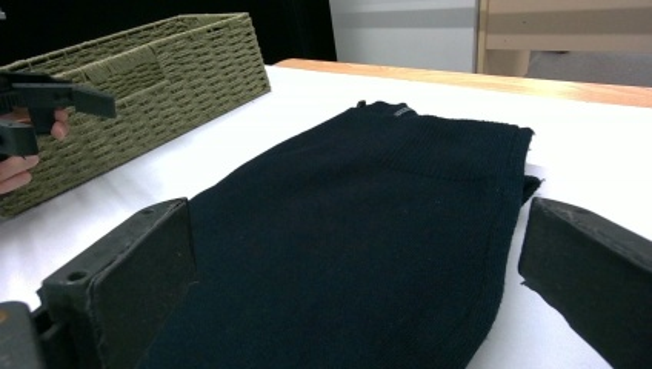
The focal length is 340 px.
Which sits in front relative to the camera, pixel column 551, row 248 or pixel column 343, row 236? pixel column 551, row 248
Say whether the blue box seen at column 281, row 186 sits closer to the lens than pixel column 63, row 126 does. blue box not found
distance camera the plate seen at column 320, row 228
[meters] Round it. no plate in this image
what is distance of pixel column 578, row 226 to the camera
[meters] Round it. 0.07
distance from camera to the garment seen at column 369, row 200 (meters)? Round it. 0.25
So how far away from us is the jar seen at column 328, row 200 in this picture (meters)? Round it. no jar in this image
